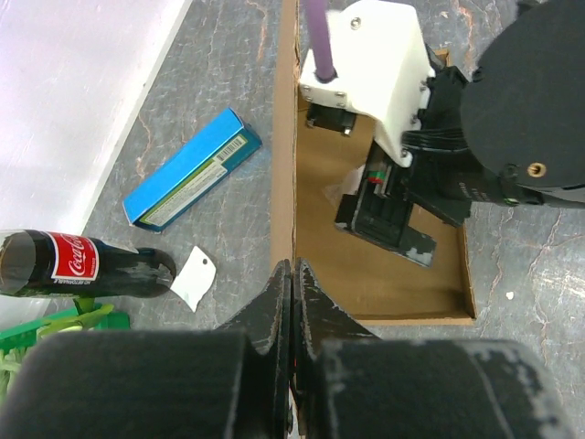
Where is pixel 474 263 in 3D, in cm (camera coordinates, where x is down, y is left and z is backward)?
(4.3, -17.6, -35.6)

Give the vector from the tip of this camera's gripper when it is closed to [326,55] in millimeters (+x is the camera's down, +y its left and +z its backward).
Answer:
(-89, -14, 0)

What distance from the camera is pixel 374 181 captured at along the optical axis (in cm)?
20.3

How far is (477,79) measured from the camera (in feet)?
0.415

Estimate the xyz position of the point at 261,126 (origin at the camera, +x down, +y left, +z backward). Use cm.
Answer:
(-12.3, 4.8, -47.1)

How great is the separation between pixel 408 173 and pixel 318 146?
24.9 centimetres

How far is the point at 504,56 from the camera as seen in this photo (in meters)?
0.118

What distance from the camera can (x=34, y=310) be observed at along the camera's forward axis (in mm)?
550

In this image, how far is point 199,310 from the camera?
1.473ft

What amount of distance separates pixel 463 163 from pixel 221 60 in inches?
16.92

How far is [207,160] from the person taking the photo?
43.1 centimetres

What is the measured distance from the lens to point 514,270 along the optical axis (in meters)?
0.344

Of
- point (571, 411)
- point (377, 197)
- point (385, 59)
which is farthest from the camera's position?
point (377, 197)

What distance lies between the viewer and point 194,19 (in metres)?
0.551

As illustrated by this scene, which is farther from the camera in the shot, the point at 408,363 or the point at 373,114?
the point at 373,114

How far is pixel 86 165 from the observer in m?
0.549

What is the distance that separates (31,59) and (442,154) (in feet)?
1.661

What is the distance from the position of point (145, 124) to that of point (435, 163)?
1.543 ft

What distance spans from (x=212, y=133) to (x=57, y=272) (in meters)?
0.221

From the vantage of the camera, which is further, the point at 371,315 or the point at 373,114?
the point at 371,315

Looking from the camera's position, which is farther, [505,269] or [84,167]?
[84,167]

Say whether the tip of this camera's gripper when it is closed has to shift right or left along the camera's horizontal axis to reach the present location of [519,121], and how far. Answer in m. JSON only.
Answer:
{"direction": "right", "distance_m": 0.075}

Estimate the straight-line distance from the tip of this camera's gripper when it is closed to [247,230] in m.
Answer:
0.306

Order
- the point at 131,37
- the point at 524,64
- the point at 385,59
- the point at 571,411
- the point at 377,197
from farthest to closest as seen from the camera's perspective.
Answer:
the point at 131,37 > the point at 377,197 > the point at 385,59 > the point at 524,64 > the point at 571,411

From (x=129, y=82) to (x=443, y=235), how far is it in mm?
512

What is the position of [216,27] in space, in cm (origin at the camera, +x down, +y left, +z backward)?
(-28.8, 12.3, -53.3)

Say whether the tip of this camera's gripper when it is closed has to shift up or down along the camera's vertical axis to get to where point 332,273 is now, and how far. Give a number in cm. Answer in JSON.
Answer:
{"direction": "down", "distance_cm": 4.1}
